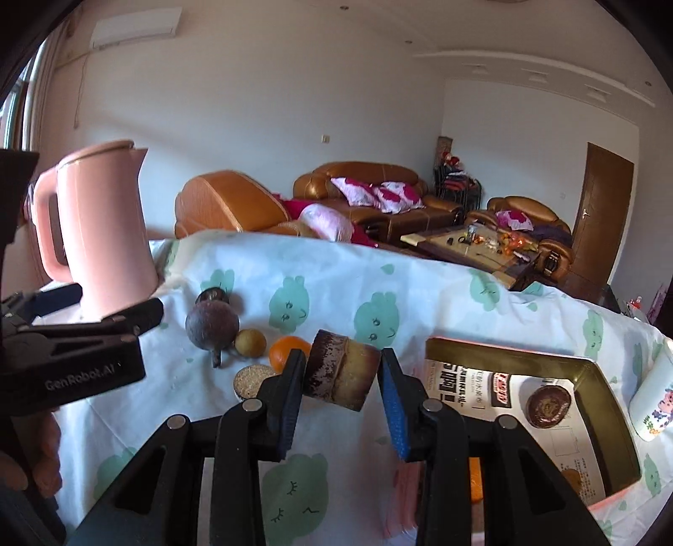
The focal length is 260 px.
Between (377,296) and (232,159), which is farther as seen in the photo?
(232,159)

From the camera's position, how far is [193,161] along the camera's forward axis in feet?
5.745

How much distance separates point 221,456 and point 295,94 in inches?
112.36

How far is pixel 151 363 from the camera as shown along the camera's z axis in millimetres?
187

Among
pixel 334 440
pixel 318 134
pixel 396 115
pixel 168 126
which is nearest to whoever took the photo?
pixel 334 440

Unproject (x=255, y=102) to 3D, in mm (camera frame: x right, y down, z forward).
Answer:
(-780, -1729, 1836)

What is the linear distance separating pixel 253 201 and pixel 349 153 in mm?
2161

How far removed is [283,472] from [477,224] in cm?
324.3

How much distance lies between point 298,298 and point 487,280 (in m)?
0.212

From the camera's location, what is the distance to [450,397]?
18.8cm

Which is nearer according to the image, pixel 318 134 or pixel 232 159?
pixel 232 159

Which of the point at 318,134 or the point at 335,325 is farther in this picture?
the point at 318,134

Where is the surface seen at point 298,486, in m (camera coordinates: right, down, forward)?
(-0.025, 0.121, 0.123)

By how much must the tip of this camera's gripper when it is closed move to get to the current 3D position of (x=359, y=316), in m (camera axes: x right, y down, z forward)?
(0.019, -0.010, 0.129)

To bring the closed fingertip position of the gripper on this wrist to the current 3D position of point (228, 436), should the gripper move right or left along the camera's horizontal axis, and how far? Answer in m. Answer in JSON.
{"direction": "left", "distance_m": 0.032}

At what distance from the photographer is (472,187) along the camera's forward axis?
3434 mm

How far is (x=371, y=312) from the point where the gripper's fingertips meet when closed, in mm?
132

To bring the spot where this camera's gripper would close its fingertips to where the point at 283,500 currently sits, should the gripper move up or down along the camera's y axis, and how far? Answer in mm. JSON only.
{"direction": "down", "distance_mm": 89}

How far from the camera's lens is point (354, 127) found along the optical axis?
2.667 m

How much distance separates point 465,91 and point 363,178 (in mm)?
2984

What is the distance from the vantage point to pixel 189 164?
1.734m

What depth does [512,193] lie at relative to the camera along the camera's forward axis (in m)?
3.258

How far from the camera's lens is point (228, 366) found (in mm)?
206

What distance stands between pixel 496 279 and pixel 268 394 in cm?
28.3

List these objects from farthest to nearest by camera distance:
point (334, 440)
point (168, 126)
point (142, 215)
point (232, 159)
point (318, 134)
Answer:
point (318, 134), point (232, 159), point (168, 126), point (142, 215), point (334, 440)

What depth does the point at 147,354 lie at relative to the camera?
194 mm

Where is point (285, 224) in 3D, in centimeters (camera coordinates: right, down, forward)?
(-24.3, -29.2, 112.0)
